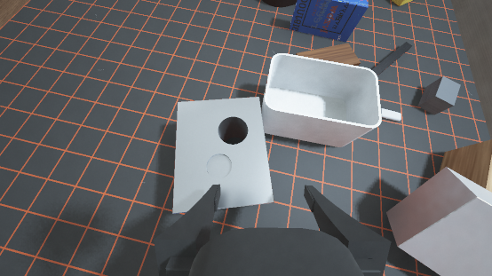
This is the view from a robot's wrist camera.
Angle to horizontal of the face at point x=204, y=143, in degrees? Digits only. 0
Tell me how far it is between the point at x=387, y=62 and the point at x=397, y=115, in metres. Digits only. 0.089
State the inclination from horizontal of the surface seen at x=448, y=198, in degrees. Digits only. 90
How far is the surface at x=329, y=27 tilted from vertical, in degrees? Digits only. 0
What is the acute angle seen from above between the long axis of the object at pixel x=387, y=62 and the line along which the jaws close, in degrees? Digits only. 40
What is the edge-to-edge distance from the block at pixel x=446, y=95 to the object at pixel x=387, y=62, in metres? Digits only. 0.059
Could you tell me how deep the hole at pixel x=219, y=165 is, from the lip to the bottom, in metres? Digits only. 0.003
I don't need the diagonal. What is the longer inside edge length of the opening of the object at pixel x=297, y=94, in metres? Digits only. 0.114
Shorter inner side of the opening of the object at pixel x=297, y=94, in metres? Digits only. 0.070
